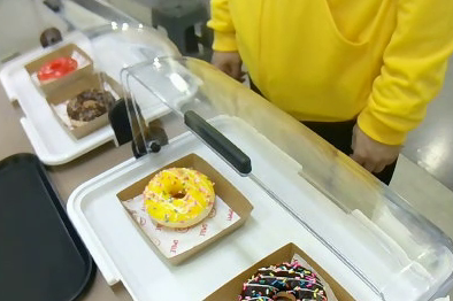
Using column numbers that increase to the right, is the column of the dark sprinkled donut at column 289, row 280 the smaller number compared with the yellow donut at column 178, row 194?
No
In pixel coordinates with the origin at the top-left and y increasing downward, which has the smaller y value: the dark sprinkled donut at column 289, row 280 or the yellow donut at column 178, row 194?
The yellow donut
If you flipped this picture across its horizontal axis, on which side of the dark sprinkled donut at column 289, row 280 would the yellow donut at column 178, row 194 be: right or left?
Left
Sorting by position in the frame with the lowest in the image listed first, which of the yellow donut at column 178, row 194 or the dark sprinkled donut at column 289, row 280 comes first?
The dark sprinkled donut
